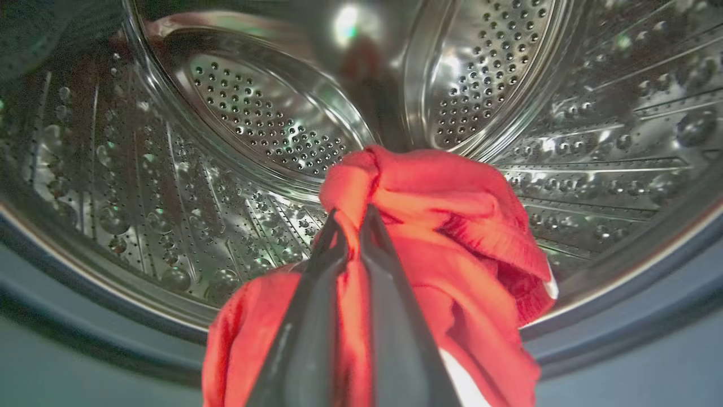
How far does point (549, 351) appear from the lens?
0.163m

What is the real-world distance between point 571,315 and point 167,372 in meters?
0.236

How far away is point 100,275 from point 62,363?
41 millimetres

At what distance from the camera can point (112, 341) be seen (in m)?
0.130

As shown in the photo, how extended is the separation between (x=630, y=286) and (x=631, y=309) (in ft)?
0.041

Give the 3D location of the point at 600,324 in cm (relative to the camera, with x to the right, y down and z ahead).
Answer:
(13.8, 7.4, 15.4)

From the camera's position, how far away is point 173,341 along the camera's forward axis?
0.514 feet

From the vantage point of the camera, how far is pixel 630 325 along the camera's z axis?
143 mm

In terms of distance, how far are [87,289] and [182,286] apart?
6.0 centimetres

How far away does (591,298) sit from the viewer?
165mm

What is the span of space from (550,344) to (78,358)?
0.800 feet

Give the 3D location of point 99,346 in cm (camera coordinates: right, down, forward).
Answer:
(-12.0, 7.0, 12.3)

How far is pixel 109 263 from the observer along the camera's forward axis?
14.4 centimetres

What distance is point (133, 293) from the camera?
14.9 cm

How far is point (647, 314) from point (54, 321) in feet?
0.927

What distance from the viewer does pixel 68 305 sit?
0.117 metres

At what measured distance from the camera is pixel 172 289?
0.586ft

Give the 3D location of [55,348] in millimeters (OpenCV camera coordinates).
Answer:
(-124, 62, 106)
